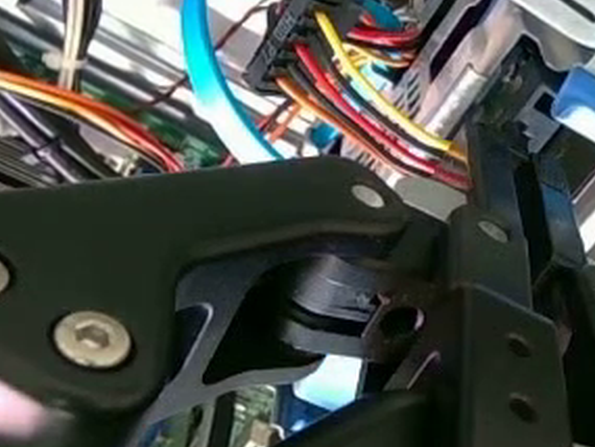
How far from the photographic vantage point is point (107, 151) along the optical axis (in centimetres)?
31.0

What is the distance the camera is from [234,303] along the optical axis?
10.0 cm

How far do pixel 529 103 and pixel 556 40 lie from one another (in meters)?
0.013

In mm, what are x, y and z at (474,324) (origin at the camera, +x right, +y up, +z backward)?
(20, -11, -91)

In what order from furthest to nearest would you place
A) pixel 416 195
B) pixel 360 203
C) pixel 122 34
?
pixel 122 34
pixel 416 195
pixel 360 203

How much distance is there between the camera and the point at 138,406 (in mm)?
72

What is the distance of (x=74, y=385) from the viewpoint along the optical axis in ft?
0.232

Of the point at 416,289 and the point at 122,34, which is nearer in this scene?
the point at 416,289

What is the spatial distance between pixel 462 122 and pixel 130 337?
0.355ft

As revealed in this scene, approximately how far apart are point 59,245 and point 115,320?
0.011m

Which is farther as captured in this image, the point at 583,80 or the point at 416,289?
the point at 583,80

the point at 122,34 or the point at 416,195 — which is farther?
the point at 122,34

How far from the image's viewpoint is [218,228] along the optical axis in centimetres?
9.4

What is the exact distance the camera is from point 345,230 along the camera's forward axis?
0.104m

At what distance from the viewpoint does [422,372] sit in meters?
0.095

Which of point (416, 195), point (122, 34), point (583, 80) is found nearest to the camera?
point (583, 80)

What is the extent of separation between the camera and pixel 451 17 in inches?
7.93

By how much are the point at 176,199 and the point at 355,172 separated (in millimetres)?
29

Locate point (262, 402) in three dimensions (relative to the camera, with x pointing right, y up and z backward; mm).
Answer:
(-16, -85, -401)

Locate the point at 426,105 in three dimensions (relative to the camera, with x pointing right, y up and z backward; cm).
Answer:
(2.8, 2.6, -17.9)

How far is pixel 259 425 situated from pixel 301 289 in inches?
12.15

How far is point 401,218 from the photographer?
0.367ft

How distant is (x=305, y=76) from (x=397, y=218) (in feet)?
0.207
